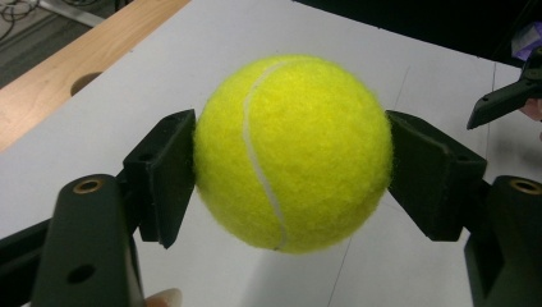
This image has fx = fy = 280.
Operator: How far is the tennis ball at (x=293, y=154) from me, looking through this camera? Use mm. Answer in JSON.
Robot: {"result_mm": 77}
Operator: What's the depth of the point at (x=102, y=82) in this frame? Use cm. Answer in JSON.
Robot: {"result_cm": 29.5}
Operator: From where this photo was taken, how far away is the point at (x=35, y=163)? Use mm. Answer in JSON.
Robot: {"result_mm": 239}
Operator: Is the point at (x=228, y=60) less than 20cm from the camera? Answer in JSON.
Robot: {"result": false}
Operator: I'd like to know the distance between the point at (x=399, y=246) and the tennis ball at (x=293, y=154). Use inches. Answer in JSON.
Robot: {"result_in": 7.2}
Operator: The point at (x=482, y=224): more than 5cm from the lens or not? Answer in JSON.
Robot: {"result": true}
